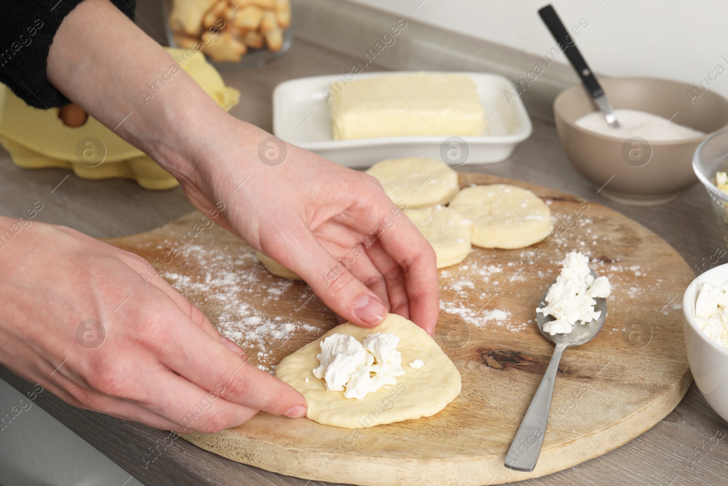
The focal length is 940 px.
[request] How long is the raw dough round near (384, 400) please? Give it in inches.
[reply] 4.0
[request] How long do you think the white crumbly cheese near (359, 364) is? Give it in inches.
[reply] 2.0
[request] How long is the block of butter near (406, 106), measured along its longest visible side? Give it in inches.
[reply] 4.8
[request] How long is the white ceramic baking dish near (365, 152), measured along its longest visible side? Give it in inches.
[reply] 8.7
